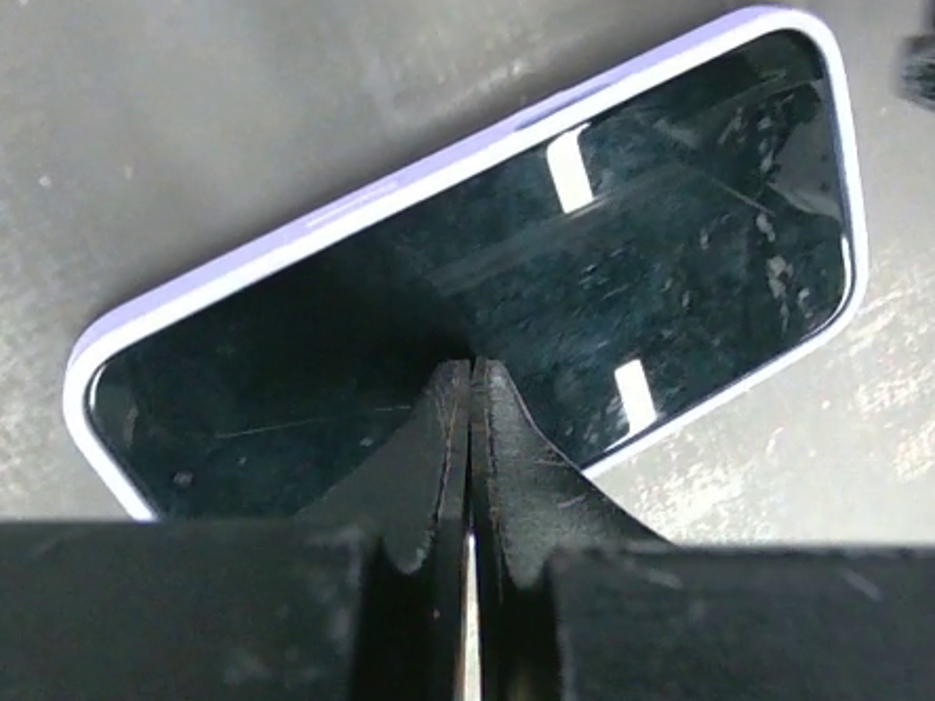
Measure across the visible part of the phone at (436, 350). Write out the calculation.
Actual size ≈ 15.1 cm
Edges: (122, 503), (853, 149)
Size in the image = √((853 - 122)² + (503 - 149)²) = 812 px
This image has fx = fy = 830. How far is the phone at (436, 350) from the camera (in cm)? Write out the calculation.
Depth = focal length × actual size / size in the image = 830 × 15.1 / 812 = 15.4 cm
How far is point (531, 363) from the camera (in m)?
0.155
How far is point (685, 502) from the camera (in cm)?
20.0
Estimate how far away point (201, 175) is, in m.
0.135
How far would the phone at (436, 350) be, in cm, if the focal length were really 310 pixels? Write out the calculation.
Depth = focal length × actual size / size in the image = 310 × 15.1 / 812 = 5.8 cm
